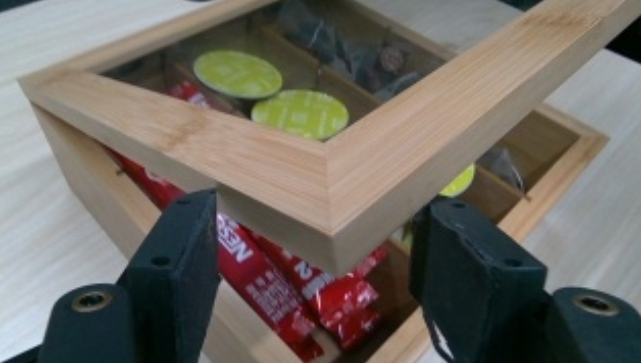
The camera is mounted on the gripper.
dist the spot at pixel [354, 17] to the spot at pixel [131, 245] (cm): 19.6
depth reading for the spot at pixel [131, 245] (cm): 21.8
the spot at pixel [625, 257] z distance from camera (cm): 30.3
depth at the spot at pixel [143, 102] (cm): 17.3
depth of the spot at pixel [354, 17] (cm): 29.3
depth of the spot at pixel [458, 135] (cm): 9.9
